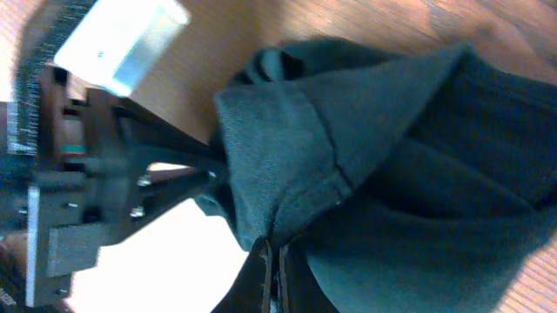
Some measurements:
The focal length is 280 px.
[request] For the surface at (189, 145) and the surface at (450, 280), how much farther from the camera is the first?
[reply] 0.041 meters
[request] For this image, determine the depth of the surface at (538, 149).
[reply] 0.129 meters
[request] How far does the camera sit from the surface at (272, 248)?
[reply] 0.082 meters
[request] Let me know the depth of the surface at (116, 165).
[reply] 0.107 meters
